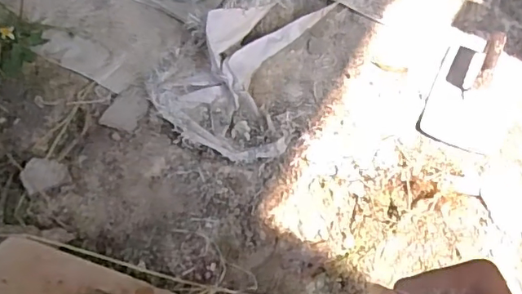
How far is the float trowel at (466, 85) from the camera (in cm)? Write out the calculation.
Edge pixels: (461, 32), (461, 149)
True size ≈ 20.4 cm
Size in the image = 149 - 32 = 117 px
Focal length ≈ 520 px
Depth = focal length · true size / size in the image = 520 · 20.4 / 117 = 90.7 cm
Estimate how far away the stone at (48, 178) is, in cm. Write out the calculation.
Edge pixels: (21, 183), (66, 165)
True size ≈ 6.9 cm
Size in the image = √((66 - 21)² + (183 - 165)²) = 48 px
Depth = focal length · true size / size in the image = 520 · 6.9 / 48 = 74.8 cm
